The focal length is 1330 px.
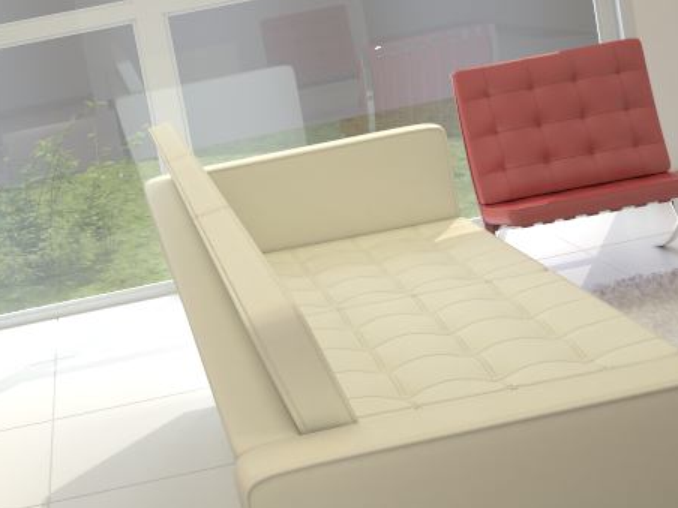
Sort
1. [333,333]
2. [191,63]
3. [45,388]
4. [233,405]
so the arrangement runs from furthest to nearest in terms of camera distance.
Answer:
[191,63]
[45,388]
[333,333]
[233,405]

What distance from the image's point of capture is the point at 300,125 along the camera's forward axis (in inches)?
225

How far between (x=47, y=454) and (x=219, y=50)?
215cm

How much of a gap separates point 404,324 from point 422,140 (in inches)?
43.8

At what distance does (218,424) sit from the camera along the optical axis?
4.10 metres

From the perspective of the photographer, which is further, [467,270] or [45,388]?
[45,388]

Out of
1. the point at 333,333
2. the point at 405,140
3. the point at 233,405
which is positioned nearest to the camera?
the point at 233,405

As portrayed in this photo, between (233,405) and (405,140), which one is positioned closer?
(233,405)

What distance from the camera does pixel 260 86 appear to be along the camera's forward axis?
5.64 meters

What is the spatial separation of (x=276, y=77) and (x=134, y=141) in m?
0.67

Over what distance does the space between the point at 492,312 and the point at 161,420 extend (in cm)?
137

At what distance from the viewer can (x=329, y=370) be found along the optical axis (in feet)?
6.05

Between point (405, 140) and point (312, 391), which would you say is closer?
point (312, 391)

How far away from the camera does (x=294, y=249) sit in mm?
4209

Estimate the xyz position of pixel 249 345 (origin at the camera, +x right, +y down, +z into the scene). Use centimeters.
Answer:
(-15, 15, 228)

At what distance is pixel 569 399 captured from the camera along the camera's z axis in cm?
182

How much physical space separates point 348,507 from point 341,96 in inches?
160

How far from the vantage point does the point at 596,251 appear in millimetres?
5323

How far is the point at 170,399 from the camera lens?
4.39 meters

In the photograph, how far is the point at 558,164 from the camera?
194 inches

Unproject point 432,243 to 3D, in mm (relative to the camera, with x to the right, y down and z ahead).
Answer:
(277, -34, 4049)

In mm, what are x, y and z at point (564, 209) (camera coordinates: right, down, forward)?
(732, -152, 4465)

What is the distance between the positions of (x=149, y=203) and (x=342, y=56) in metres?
2.07
